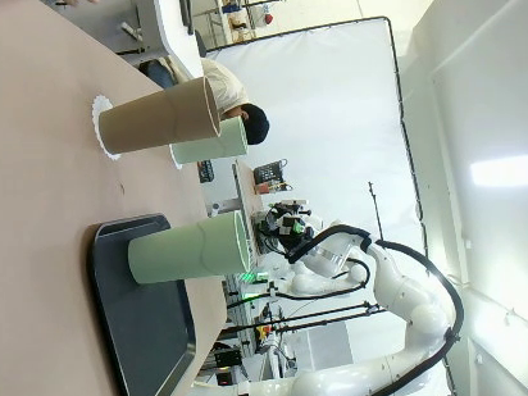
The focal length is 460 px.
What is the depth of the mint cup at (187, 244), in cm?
63.5
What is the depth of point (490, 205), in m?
3.330
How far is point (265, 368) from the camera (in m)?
2.782
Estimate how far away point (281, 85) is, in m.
3.444
